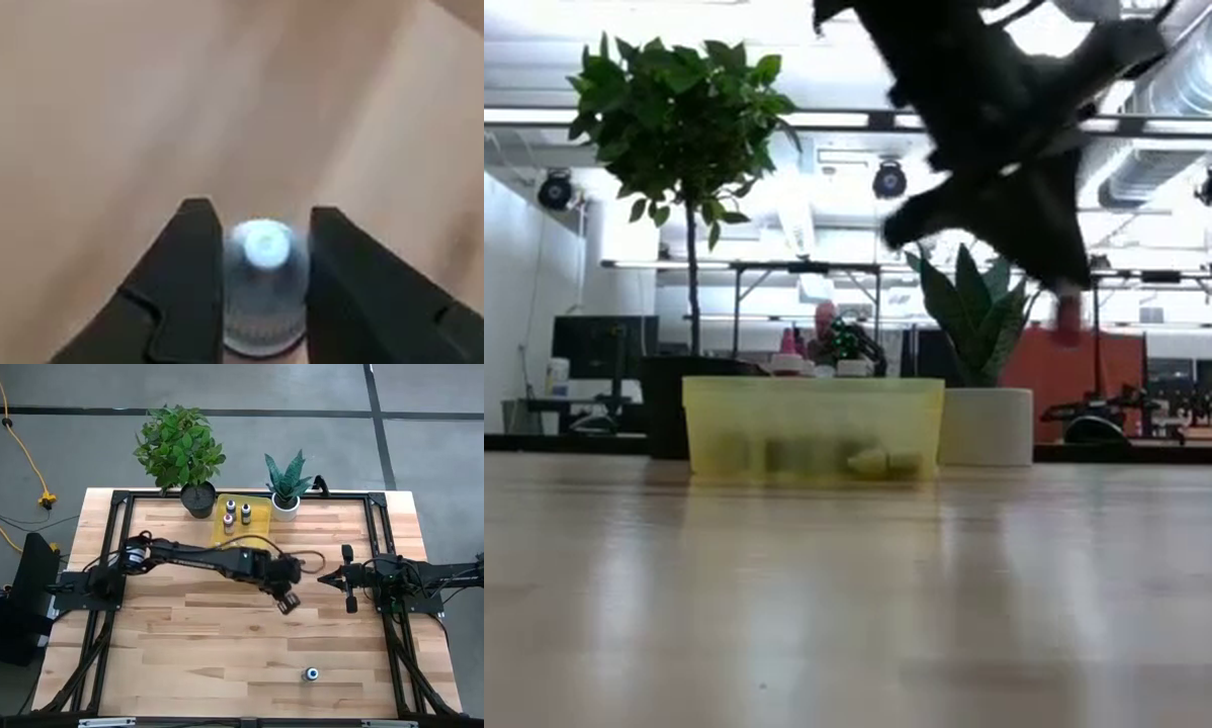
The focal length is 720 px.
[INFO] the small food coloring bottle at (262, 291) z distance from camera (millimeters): 96
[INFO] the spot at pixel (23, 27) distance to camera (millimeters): 209
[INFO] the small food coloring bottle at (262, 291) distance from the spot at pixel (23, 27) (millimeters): 145
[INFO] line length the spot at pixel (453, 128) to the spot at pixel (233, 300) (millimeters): 184
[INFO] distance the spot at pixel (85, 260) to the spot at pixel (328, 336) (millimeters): 135
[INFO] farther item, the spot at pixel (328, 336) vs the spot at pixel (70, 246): spot at pixel (70, 246)
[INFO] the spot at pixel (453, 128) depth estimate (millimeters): 243
